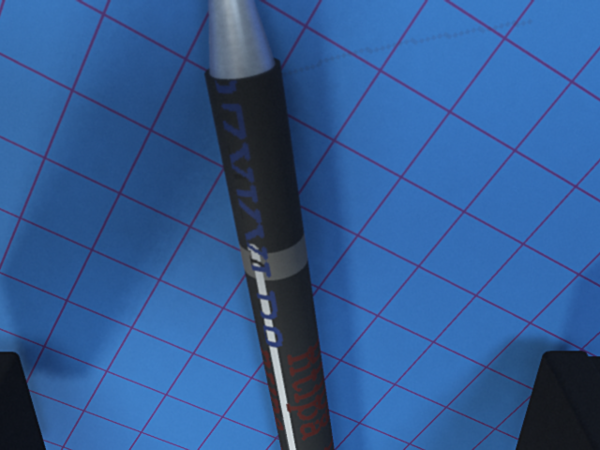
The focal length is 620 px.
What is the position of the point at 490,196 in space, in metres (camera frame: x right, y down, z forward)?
(0.027, -0.004, 0.089)

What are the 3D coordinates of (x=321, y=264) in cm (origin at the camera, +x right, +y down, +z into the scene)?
(0.3, 0.6, 9.5)

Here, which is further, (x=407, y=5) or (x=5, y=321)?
(x=5, y=321)

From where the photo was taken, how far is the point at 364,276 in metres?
0.10

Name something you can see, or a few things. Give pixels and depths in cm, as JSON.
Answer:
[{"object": "pen", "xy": [268, 218], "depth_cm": 8.0}]

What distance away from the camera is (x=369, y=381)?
0.11m

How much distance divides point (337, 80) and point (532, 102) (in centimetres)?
2.6

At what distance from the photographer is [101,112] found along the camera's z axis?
0.08 meters

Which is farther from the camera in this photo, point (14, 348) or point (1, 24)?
point (14, 348)

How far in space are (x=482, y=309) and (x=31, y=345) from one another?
7.4cm

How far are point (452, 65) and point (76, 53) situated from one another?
48 millimetres

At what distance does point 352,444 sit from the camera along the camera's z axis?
4.56 inches

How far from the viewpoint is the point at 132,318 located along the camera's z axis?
0.10 m

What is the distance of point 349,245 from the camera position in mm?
93

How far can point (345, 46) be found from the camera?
0.08m

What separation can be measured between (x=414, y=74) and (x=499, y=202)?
2.4 cm

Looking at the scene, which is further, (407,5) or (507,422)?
(507,422)

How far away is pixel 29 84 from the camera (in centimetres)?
8.0
